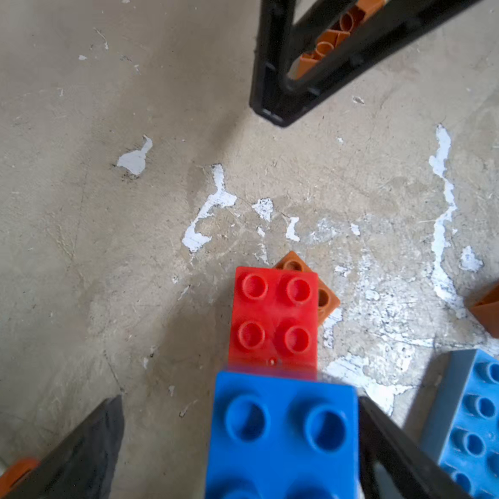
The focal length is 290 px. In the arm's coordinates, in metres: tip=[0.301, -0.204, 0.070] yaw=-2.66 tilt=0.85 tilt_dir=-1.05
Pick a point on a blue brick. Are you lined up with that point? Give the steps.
Blue brick: pixel (283, 458)
Where the gripper would land if it went straight down: (239, 414)
Offset right in the picture ~ 0.012 m
Offset up in the picture ~ -0.004 m
Picture right, in the arm's axes = (cos(yaw), sin(yaw)) = (cos(-2.66), sin(-2.66)) = (-0.886, -0.463)
Picture up, in the arm's axes = (-sin(yaw), cos(yaw)) = (0.463, -0.886)
Move = offset right * picture right + offset up * picture up = 0.012 * (-0.886, -0.463) + (-0.004) * (0.463, -0.886) = (-0.012, -0.002) m
New position = tip + move = (0.301, -0.204) + (-0.012, -0.002) = (0.289, -0.206) m
Distance to move = sqrt((-0.012)**2 + (-0.002)**2) = 0.012 m
Lined up (within 0.02 m)? 0.012 < 0.02, so yes
